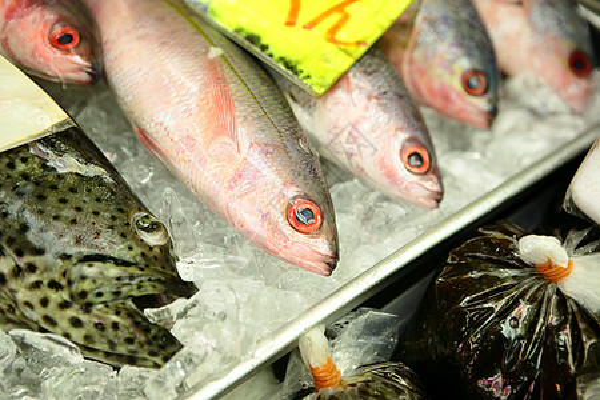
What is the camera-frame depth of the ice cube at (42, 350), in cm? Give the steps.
Edges: (0, 337), (77, 350)
Actual size across the view ≈ 3.6 cm
Apparent size = √((77 - 0)² + (350 - 337)²) = 78 px
Focal length ≈ 1160 px
Depth = focal length × actual size / apparent size = 1160 × 3.6 / 78 = 53.5 cm
